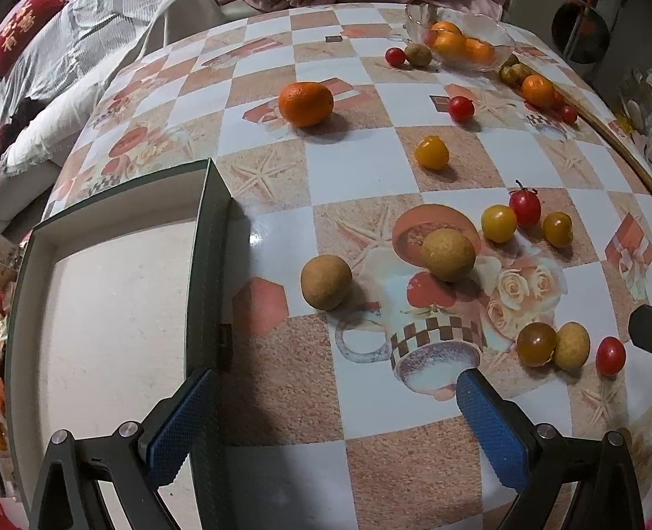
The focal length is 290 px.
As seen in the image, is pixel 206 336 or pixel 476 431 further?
pixel 206 336

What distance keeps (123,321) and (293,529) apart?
6.14 inches

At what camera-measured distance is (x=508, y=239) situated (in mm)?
140

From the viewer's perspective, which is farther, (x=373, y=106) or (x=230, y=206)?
(x=373, y=106)

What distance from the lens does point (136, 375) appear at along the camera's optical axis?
0.130 meters

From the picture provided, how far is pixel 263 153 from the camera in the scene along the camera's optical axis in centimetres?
18.9

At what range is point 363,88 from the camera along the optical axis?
0.214m

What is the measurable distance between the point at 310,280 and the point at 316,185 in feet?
0.237

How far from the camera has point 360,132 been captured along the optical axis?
0.189 m

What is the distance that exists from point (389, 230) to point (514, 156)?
0.424 feet

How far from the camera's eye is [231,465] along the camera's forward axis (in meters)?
0.113

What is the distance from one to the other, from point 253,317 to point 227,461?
7.9 centimetres

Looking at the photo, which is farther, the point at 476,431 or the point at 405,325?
the point at 405,325

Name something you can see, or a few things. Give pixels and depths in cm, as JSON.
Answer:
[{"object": "brown longan", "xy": [326, 282], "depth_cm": 12.6}, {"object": "dark-rimmed empty tray", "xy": [206, 267], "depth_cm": 13.7}, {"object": "orange", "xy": [305, 104], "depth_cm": 17.3}]

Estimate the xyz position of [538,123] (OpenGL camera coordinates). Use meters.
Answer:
(0.200, 0.141, -0.192)

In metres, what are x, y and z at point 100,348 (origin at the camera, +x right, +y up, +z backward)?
(-0.149, -0.051, -0.138)

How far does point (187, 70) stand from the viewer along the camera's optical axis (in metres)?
0.277

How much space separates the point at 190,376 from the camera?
9.5 centimetres
